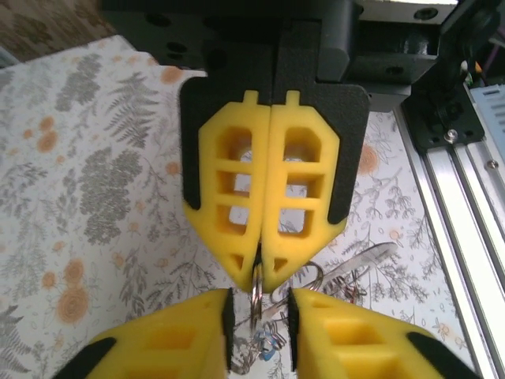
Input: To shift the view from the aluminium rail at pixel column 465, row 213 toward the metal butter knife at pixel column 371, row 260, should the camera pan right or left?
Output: left
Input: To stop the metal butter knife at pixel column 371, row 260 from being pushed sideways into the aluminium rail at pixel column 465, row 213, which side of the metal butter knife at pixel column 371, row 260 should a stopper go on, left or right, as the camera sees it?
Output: right
